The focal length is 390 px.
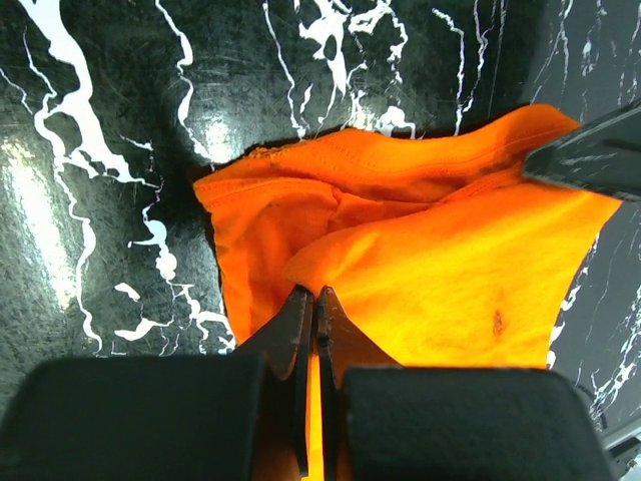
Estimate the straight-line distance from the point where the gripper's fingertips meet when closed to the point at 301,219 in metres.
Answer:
0.038

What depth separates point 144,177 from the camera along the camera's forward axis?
0.501ft

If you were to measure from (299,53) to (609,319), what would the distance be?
1.248ft

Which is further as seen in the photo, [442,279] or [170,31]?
[442,279]

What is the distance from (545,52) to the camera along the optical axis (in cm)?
21.1

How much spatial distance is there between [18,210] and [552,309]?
0.943ft

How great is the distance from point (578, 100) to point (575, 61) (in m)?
0.025

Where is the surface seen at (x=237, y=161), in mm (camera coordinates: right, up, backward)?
(-35, 34, -163)

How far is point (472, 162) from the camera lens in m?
0.207

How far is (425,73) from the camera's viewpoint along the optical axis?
186 millimetres

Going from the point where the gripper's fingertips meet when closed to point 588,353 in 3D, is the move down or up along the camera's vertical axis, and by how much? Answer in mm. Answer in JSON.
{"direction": "down", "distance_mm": 86}

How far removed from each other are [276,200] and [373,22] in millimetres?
87

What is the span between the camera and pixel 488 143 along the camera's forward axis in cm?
20.8

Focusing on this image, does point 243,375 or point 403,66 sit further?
point 403,66

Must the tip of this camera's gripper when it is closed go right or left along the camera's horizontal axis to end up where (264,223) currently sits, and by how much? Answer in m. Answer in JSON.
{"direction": "left", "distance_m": 0.022}

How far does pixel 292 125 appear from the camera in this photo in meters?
0.169

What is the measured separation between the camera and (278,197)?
166mm

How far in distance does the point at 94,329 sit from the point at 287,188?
4.06 inches

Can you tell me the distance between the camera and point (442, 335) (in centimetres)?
22.1

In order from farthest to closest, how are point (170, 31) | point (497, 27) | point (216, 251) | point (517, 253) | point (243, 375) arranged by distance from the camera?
point (517, 253) > point (497, 27) > point (216, 251) > point (170, 31) > point (243, 375)

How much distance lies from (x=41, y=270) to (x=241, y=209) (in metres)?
0.080

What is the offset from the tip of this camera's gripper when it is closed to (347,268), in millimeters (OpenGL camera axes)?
(12, 10, -10)

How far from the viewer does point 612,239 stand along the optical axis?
314mm

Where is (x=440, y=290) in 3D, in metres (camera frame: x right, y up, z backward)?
(0.062, -0.024, -0.205)

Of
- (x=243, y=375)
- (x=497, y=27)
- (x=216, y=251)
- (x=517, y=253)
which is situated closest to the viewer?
(x=243, y=375)

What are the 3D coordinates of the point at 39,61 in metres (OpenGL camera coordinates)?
(-0.092, 0.060, -0.126)

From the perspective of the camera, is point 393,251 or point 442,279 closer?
point 393,251
